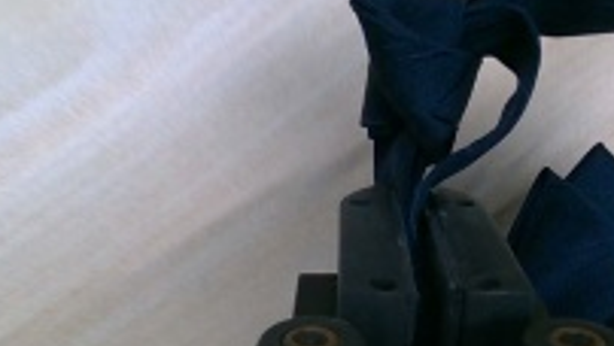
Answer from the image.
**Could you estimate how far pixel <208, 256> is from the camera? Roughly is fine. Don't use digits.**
Thirteen centimetres.

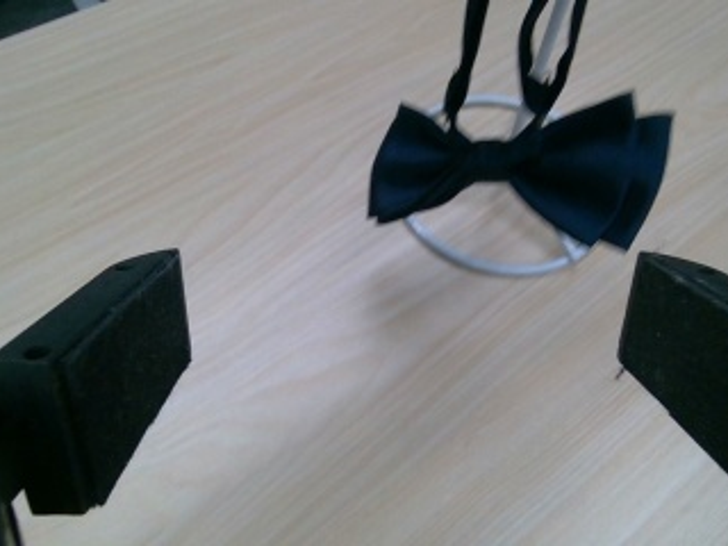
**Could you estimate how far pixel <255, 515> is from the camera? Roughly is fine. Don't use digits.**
Twenty-two centimetres.

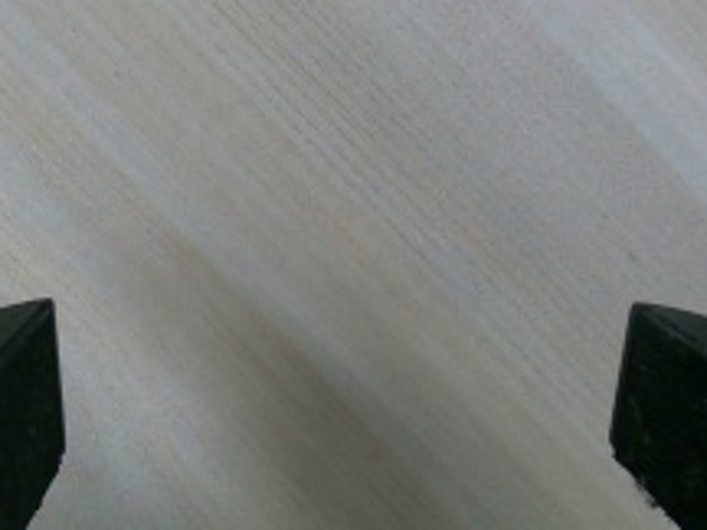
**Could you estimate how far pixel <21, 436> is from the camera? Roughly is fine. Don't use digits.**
Eight centimetres.

